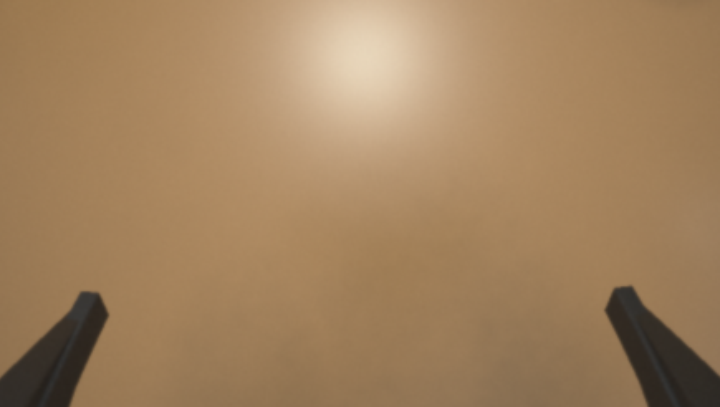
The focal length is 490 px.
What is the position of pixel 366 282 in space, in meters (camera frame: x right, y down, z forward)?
(0.003, 0.036, 0.221)

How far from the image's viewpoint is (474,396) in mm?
225

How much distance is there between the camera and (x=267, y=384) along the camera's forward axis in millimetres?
229

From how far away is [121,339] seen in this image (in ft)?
0.760

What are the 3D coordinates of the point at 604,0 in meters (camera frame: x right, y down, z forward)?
(0.119, -0.096, 0.202)

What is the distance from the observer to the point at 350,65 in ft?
0.695

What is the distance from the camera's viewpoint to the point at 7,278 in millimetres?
233

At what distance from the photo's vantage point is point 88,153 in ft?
0.729

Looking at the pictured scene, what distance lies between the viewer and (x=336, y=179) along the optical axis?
0.217m

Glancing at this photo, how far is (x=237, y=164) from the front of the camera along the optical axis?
219 millimetres

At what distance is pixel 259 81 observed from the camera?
0.214 meters

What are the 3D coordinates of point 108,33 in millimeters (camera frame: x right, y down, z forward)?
(-128, -85, 216)
